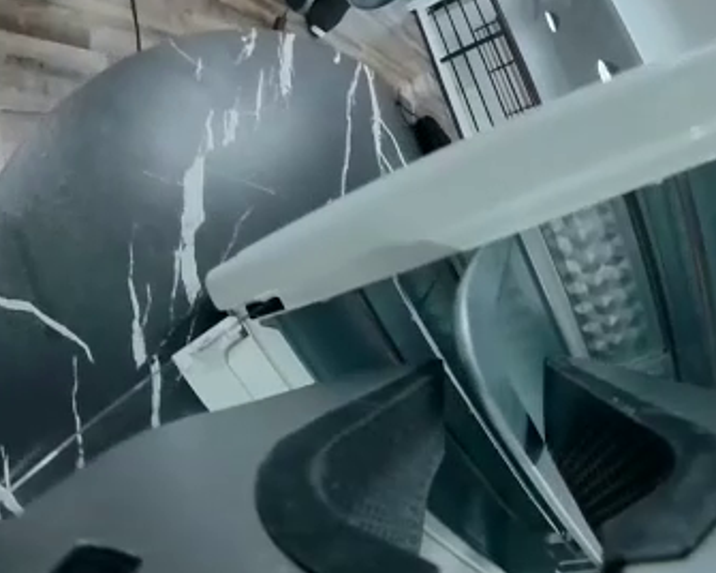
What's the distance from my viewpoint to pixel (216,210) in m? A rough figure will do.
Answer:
0.19
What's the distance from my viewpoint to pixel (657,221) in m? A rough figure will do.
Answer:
0.18
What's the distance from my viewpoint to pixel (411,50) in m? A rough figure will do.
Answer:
2.52
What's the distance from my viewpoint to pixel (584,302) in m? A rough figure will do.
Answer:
0.31
